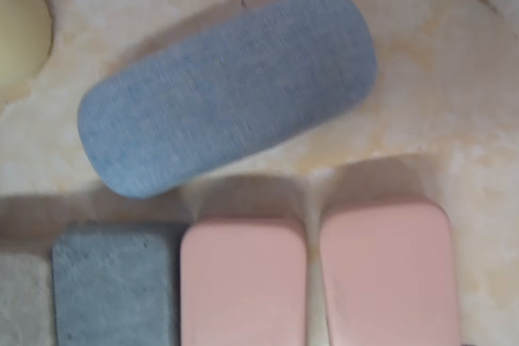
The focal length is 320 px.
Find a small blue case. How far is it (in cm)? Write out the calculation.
Position in the image: (218, 97)
Edges: (87, 156), (368, 30)
Size in the image = sqrt((368 - 87)^2 + (156 - 30)^2) = 308 px
True size: about 16.5 cm
Distance = focal length * true size / size in the image = 320 * 16.5 / 308 = 17.1 cm
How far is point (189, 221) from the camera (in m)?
0.20
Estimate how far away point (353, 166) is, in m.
0.20
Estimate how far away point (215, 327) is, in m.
0.17
